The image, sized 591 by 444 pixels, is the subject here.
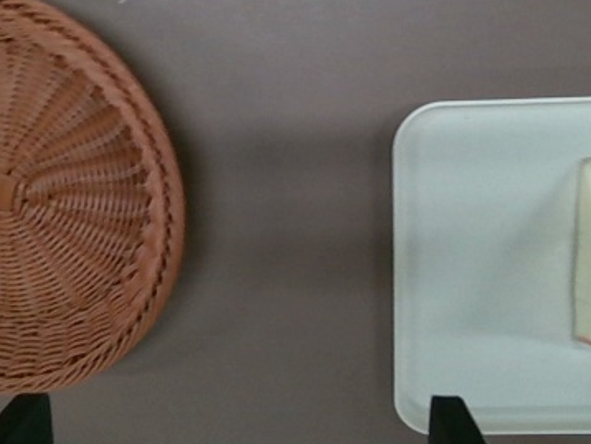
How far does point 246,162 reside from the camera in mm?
470

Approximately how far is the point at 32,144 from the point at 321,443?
32.8cm

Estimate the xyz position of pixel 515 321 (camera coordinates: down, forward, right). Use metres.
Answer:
(0.076, 0.494, 0.169)

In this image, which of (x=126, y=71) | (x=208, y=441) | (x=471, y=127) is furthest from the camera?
(x=208, y=441)

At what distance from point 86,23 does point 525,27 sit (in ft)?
1.002

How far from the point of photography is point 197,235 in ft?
1.602

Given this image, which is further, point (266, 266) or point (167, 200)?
point (266, 266)

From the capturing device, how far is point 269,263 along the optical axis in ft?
1.614

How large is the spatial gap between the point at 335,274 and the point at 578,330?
0.623 feet

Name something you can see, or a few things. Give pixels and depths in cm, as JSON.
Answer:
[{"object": "cream tray", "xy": [489, 291], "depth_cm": 48.8}]

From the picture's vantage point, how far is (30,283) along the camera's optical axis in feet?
1.620

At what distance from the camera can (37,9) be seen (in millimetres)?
390

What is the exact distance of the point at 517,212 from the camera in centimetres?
46.9

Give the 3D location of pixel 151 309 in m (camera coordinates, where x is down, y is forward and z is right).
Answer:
(0.060, 0.445, -0.100)

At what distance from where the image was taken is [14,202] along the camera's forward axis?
473 mm

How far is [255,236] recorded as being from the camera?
0.486 metres

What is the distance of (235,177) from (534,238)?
8.88 inches
